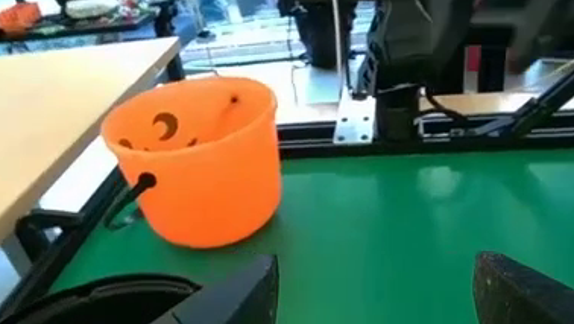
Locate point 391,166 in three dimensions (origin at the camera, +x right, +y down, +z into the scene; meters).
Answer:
(0.129, 0.006, 0.604)

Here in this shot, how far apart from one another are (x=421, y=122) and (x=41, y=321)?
1.641ft

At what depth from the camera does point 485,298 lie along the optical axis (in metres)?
0.092

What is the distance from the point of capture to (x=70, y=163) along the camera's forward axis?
2.386ft

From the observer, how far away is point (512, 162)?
573 millimetres

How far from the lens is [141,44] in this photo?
1.150 meters

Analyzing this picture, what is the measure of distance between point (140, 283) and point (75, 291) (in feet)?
0.126

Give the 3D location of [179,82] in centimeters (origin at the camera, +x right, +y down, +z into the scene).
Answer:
(-12.1, -8.9, 57.2)

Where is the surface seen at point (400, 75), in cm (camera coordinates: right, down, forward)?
(13.2, -10.0, 57.2)

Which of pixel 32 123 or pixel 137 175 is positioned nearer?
pixel 137 175

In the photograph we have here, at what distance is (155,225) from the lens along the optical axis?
50.4cm

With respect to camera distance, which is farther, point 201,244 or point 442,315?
point 201,244

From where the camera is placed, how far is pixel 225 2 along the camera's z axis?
3328mm

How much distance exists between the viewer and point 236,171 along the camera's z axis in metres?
0.457

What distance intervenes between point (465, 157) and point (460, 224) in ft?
0.435

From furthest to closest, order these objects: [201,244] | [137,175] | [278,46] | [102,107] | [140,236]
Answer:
[278,46]
[102,107]
[140,236]
[201,244]
[137,175]

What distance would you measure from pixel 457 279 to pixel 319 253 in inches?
5.31

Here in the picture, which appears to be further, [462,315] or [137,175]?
[137,175]

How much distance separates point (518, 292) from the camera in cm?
7.8

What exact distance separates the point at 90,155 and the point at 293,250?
1.309ft

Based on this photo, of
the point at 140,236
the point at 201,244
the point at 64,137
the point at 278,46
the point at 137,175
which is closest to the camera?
the point at 137,175

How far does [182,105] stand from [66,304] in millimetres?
320

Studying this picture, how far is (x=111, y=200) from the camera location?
62.2cm
